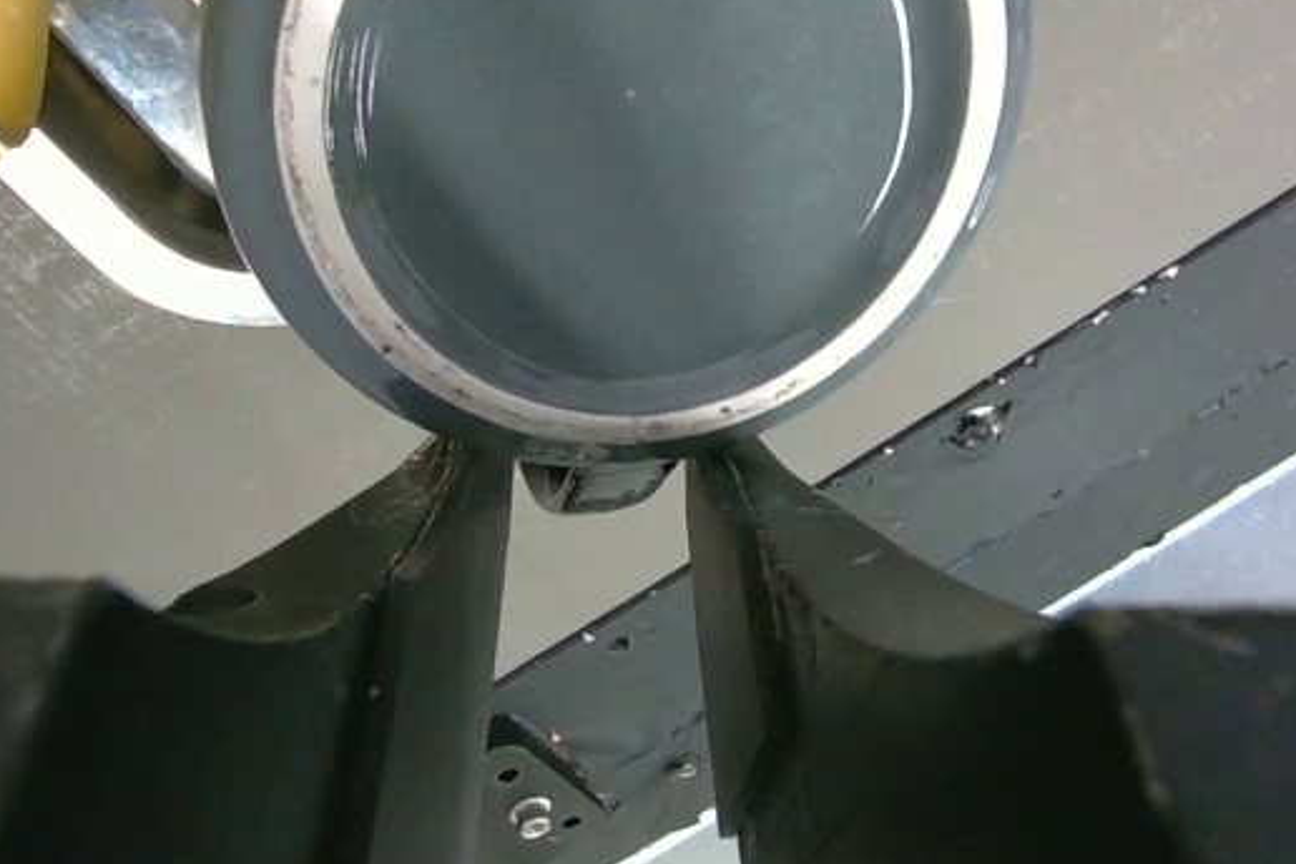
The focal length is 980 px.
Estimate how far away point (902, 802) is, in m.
0.05
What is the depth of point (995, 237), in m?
0.25
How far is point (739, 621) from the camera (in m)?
0.09
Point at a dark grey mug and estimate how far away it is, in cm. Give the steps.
Position in the image: (616, 23)
Endpoints: (202, 75), (1020, 75)
Size in pixels = 1020 - 202 = 818 px
True size: about 7.8 cm
Distance = focal length * true size / size in pixels = 980 * 7.8 / 818 = 9.3 cm
